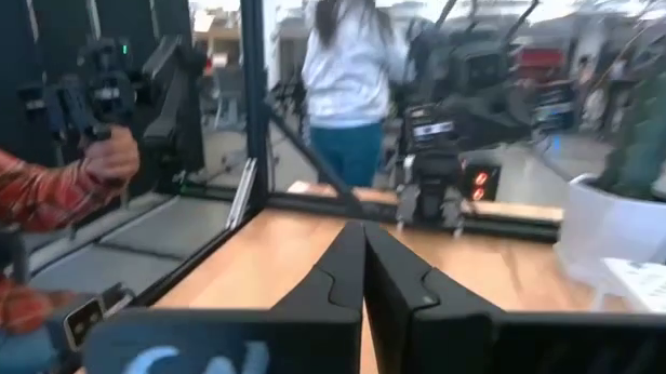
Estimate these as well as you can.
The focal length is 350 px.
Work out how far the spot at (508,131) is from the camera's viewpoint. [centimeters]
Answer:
41.6cm.
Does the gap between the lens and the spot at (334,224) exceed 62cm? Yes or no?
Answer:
Yes.
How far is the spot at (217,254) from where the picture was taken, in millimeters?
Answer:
618mm.
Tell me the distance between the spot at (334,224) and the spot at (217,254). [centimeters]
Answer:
26.6cm.
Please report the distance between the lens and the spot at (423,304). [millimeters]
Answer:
61mm.
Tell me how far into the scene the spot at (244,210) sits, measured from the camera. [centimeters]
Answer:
76.4cm.
